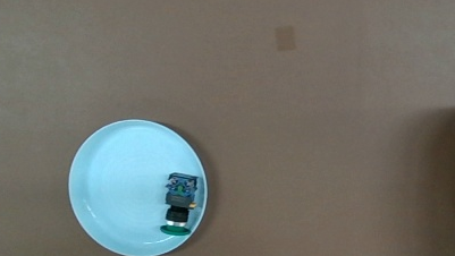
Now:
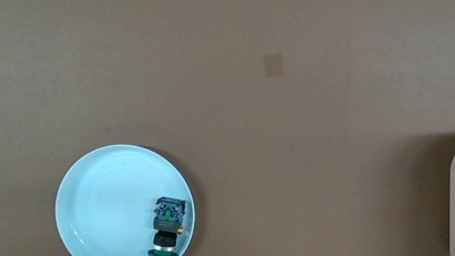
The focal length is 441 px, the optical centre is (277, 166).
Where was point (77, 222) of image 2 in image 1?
[90, 198]
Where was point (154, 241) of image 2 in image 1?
[167, 217]
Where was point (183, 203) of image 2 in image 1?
[195, 178]
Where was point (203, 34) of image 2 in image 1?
[214, 7]
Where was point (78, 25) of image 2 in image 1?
[89, 0]
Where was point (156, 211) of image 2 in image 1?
[168, 186]
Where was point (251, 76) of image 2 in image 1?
[263, 49]
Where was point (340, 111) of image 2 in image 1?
[354, 85]
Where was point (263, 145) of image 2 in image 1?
[275, 120]
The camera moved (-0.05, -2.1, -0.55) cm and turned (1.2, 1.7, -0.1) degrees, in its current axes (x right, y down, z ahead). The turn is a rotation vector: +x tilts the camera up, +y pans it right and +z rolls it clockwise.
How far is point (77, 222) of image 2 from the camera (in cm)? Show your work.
Match in image 1: (90, 198)
Lens distortion: small
With the camera's turn undone = (90, 198) rotated by (-1.2, -1.7, 0.1) degrees = (74, 207)
Shift in y = 207 − 222 = -15 px
Pixels from centre = 207 − 166 = 41 px
Depth = (focal length × move down − pixels from centre × move ahead) / shift = (441 × (-2.1) − 41 × (-0.55)) / (-15) = (-926.1 − (-22.55)) / (-15) = -903.55 / (-15) = 60.2 cm
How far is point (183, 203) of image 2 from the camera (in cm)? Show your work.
Match in image 1: (195, 178)
Lens distortion: small
With the camera's turn undone = (195, 178) rotated by (-1.2, -1.7, 0.1) degrees = (181, 187)
Shift in y = 187 − 203 = -16 px
Pixels from centre = 187 − 166 = 21 px
Depth = (focal length × move down − pixels from centre × move ahead) / shift = (441 × (-2.1) − 21 × (-0.55)) / (-16) = (-926.1 − (-11.55)) / (-16) = -914.55 / (-16) = 57.2 cm
